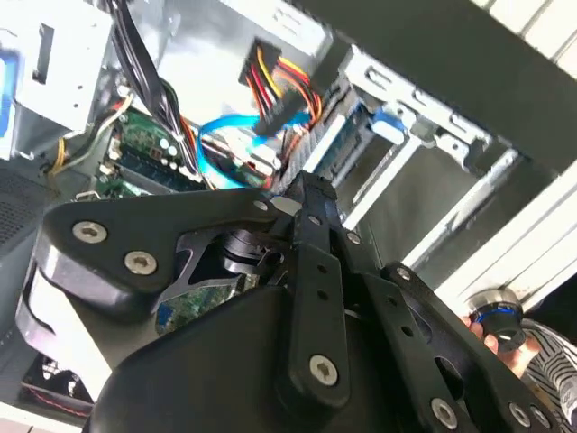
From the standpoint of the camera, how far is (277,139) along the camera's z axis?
0.938 ft

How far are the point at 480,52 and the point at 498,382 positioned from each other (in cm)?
12.7

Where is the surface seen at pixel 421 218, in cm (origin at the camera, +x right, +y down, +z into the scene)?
(9.3, 0.3, 24.8)

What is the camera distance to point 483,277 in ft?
1.44

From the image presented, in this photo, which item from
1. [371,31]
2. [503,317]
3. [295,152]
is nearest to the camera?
[371,31]

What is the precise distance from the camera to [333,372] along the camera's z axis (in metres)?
0.06

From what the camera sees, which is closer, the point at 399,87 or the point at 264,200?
the point at 264,200

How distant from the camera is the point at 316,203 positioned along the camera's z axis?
0.14m

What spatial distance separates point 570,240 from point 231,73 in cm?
41.3

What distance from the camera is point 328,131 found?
19.5 cm

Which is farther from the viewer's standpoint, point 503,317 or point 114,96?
point 503,317

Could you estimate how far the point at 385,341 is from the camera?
0.266ft

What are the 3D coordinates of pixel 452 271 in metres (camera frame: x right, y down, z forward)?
(0.096, 0.033, 0.207)

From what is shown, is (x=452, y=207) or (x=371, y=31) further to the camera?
(x=452, y=207)

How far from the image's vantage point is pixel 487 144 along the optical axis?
17.4cm

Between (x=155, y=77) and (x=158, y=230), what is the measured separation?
16.1 centimetres

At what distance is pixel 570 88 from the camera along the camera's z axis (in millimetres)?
153

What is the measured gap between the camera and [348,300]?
0.11 m

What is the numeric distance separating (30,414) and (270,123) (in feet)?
1.13

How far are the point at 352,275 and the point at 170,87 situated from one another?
223 mm

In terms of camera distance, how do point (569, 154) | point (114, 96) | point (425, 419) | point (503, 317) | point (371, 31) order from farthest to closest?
point (503, 317) > point (114, 96) > point (569, 154) > point (371, 31) > point (425, 419)

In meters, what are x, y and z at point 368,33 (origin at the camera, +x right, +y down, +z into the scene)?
(0.033, -0.073, 0.144)
